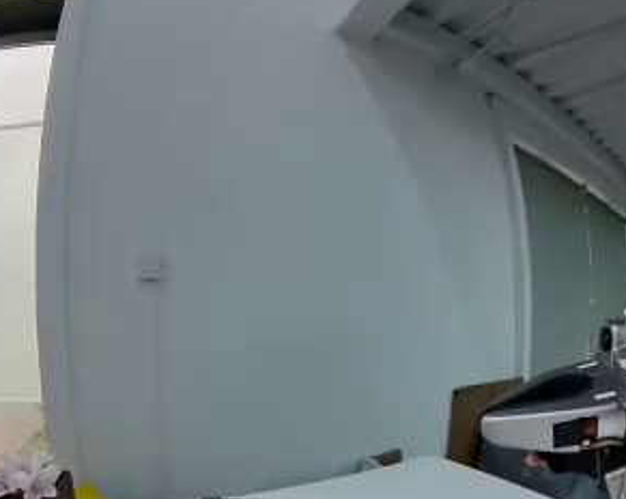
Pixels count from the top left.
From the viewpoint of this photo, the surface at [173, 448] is 84.4 centimetres away.
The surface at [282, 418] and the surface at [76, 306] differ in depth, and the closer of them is the surface at [76, 306].
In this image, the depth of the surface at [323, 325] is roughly 119.1 centimetres.
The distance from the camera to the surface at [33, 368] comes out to 89.7 centimetres.
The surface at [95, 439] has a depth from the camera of 73.4 centimetres.
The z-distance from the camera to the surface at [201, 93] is 116.4 centimetres.
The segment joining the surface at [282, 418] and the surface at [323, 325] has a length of 36.9 centimetres.
